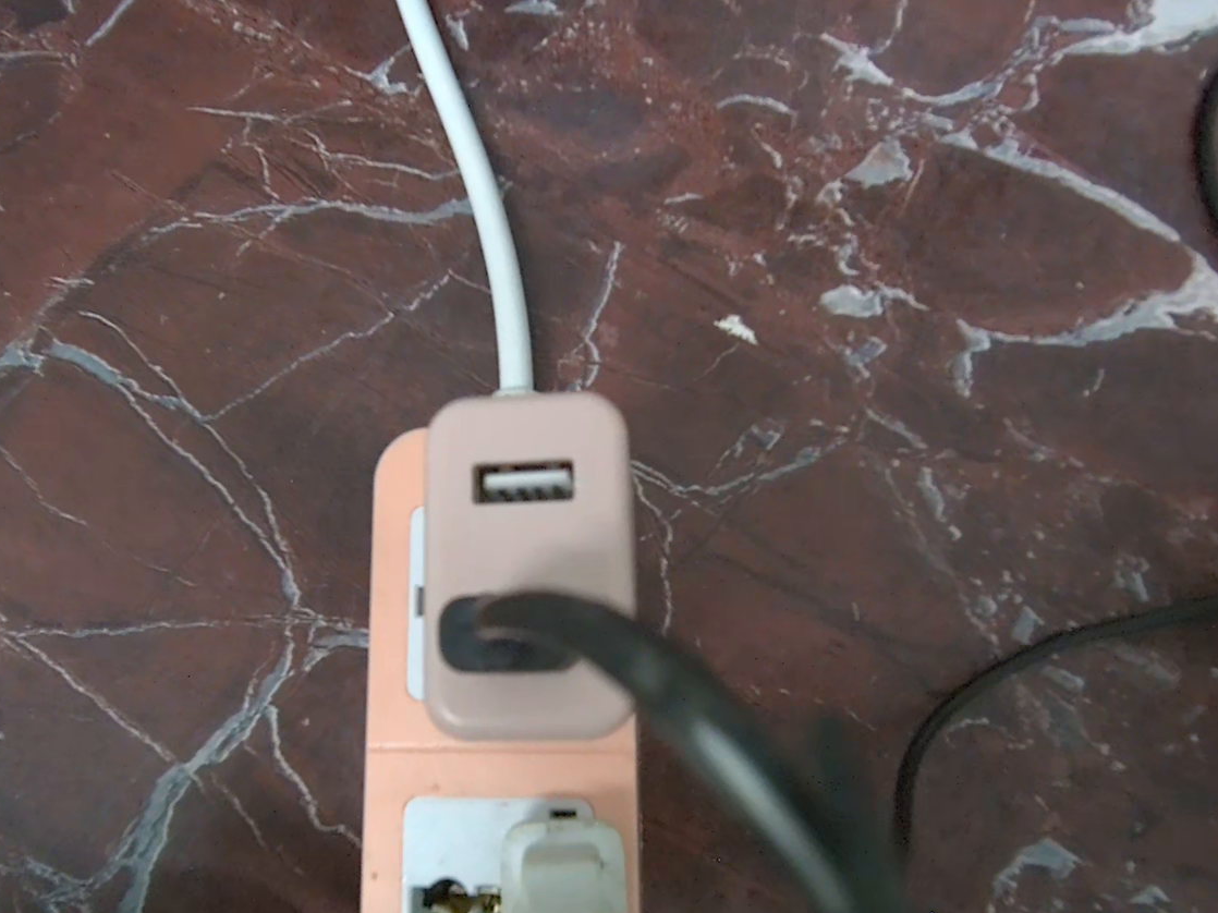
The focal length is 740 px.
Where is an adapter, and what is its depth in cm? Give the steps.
Position in the image: (526, 504)
Edge pixels: (426, 566), (634, 566)
Size in the image = 634 - 426 = 208 px
True size: about 2.5 cm
Depth = focal length * true size / size in the image = 740 * 2.5 / 208 = 8.9 cm
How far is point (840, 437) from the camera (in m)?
0.162
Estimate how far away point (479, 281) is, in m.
0.177
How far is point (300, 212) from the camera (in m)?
0.185
